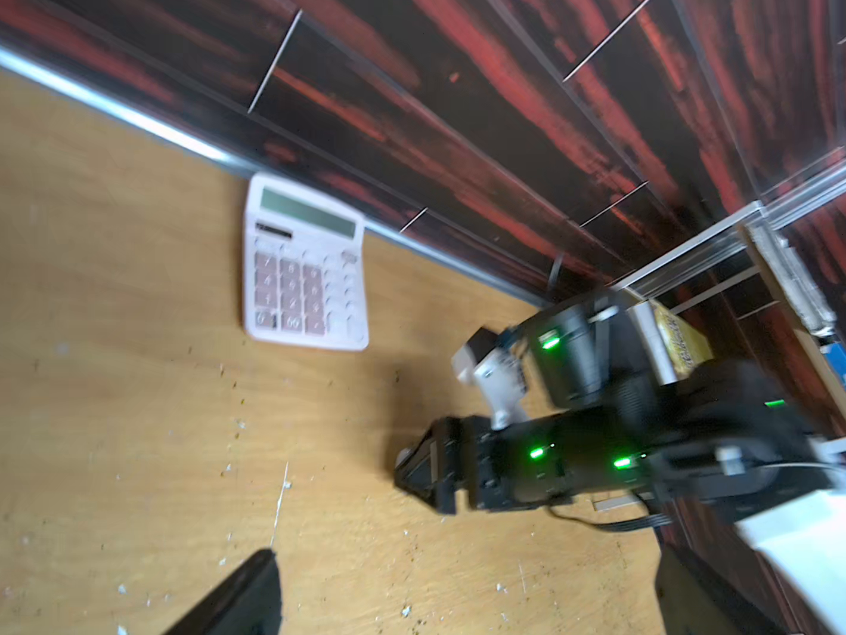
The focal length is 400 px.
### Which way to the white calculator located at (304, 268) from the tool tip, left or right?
left

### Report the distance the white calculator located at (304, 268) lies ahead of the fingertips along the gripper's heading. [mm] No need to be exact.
310

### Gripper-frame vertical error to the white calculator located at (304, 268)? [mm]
down: 29

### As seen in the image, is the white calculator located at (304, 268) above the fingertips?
yes

